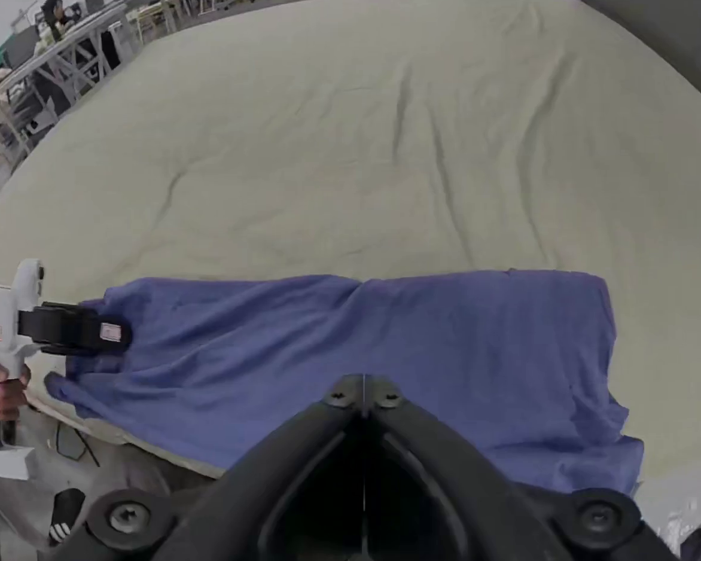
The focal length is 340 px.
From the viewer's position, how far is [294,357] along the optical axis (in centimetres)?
29.8

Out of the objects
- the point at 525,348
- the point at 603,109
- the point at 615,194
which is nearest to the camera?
the point at 525,348

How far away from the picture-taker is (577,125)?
1.325 ft

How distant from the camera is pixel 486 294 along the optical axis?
0.946ft

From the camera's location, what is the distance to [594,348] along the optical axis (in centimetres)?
24.3

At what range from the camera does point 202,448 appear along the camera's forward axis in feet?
0.825

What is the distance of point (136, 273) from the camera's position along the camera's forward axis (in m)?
0.386

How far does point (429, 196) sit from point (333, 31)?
2.243 feet

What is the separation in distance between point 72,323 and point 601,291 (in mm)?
541

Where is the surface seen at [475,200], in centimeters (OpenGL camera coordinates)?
(14.1, 8.8, -35.9)

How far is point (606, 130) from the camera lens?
390 mm

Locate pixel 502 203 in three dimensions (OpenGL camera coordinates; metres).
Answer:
(0.171, 0.083, -0.350)

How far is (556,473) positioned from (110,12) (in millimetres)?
1904

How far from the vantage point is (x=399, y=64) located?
1.857 feet

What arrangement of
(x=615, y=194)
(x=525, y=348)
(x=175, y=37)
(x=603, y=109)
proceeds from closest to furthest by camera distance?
1. (x=525, y=348)
2. (x=615, y=194)
3. (x=603, y=109)
4. (x=175, y=37)

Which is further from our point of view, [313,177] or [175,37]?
[175,37]

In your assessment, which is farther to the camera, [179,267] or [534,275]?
[179,267]

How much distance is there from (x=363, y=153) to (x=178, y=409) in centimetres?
37.4

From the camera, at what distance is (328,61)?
621 millimetres

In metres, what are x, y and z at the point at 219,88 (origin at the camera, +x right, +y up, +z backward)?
(-0.299, 0.418, -0.640)

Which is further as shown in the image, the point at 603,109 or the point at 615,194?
the point at 603,109

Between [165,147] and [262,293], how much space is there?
1.353 feet

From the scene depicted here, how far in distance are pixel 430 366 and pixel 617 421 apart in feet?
0.558
